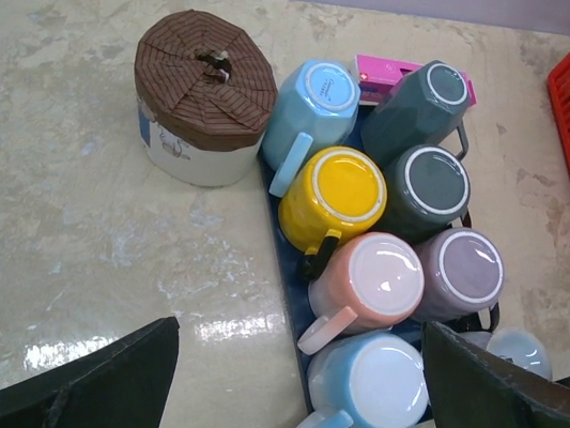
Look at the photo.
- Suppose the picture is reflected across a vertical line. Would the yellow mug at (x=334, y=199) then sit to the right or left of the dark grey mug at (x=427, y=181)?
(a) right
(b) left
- (a)
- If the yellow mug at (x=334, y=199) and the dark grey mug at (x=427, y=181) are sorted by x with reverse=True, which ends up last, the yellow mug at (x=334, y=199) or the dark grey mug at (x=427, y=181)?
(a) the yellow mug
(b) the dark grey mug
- (a)
